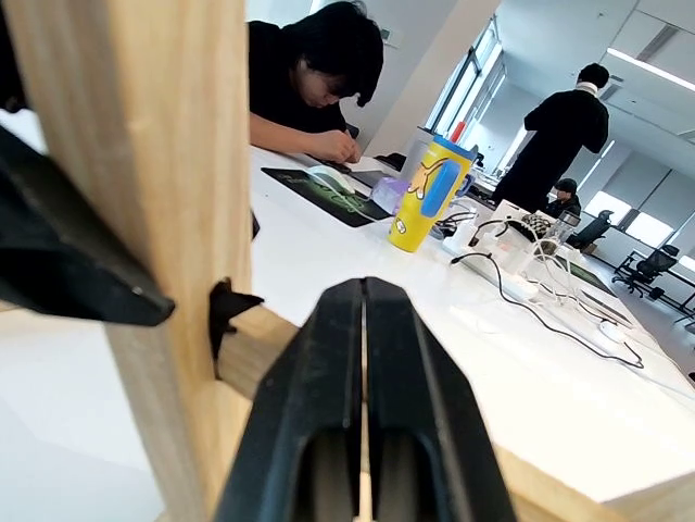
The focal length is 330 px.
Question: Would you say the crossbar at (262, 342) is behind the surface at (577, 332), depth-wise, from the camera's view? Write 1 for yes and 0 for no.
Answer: 0

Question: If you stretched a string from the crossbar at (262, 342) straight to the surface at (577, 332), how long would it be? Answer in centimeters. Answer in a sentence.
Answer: The real-world distance between the crossbar at (262, 342) and the surface at (577, 332) is approximately 56.9 cm.

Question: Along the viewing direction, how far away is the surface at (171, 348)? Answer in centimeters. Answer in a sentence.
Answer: The surface at (171, 348) appears at a camera distance of 7.9 cm.

